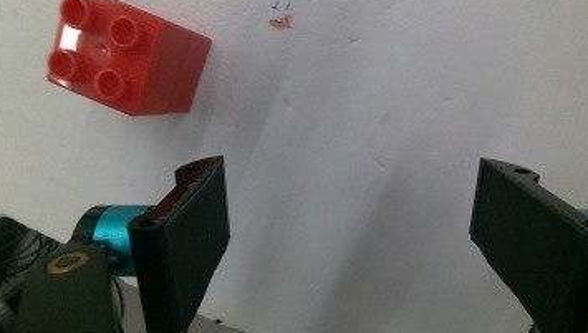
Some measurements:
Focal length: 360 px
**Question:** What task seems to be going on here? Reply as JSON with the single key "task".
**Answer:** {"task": "picking up a toy brick with the gripper"}

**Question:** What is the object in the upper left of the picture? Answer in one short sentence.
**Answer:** It is a red toy building brick.

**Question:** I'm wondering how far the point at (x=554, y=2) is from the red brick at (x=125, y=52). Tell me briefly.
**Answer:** The distance separating the red brick at (x=125, y=52) and the point at (x=554, y=2) is roughly 5.6 inches.

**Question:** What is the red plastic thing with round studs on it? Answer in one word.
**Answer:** Brick

